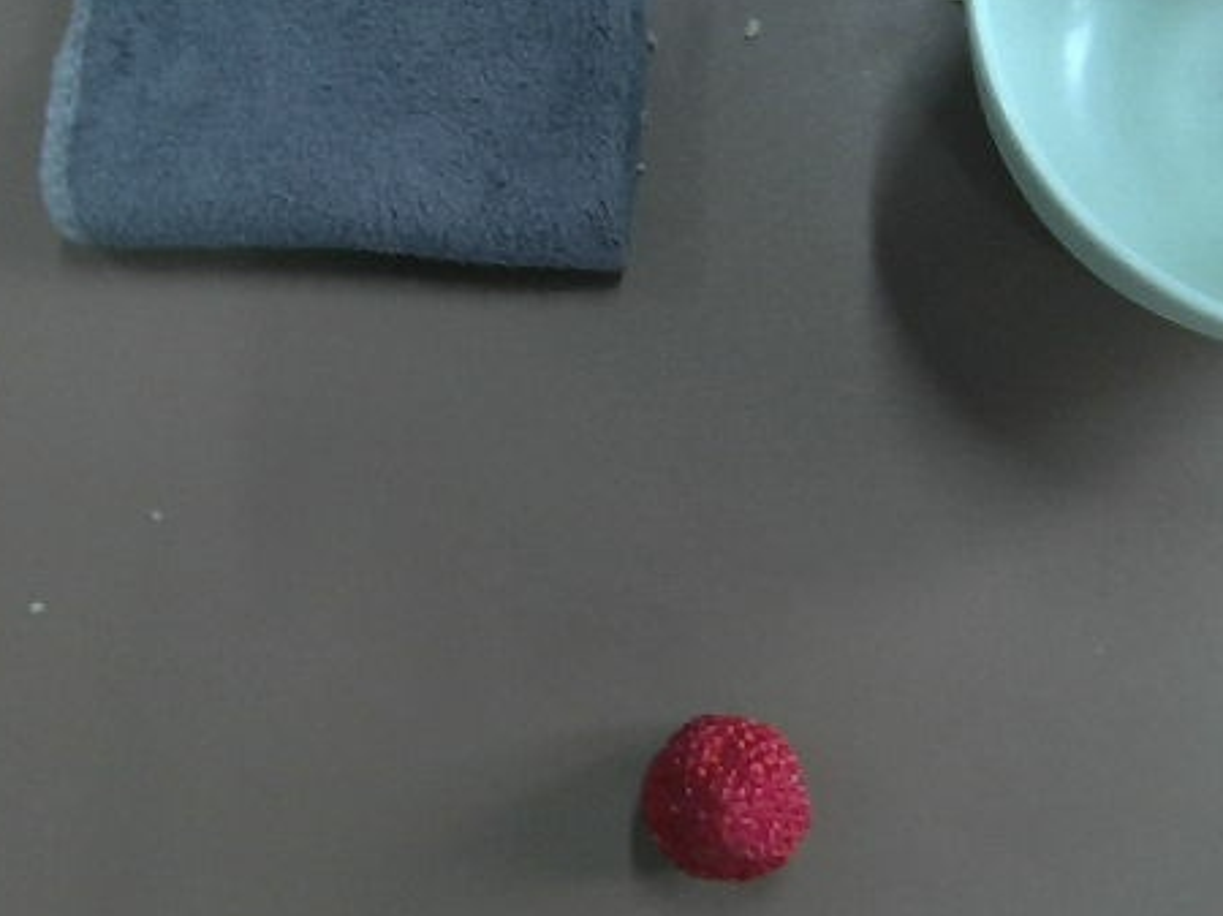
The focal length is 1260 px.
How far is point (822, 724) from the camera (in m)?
0.260
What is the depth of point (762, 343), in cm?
26.9
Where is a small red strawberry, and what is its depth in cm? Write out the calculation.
Pixel: (721, 795)
Edge pixels: (642, 797), (808, 797)
Span in the image = 808 - 642 = 166 px
Physical span ≈ 3.2 cm
Distance from the camera = focal length × physical span / span in the image = 1260 × 3.2 / 166 = 24.3 cm
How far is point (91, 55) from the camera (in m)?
0.268
